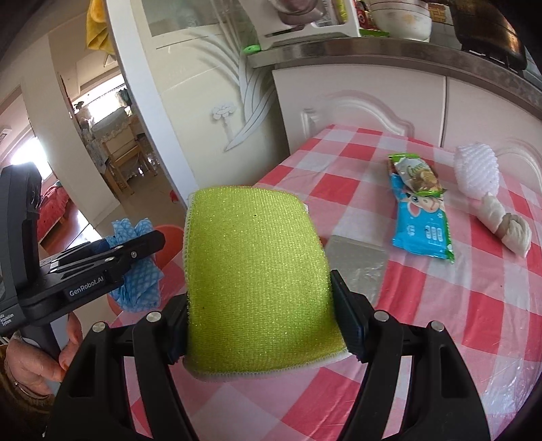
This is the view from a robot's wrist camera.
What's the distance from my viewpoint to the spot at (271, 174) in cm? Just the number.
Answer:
32.2
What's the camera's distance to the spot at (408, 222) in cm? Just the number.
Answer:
17.2
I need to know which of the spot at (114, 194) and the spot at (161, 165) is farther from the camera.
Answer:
spot at (114, 194)
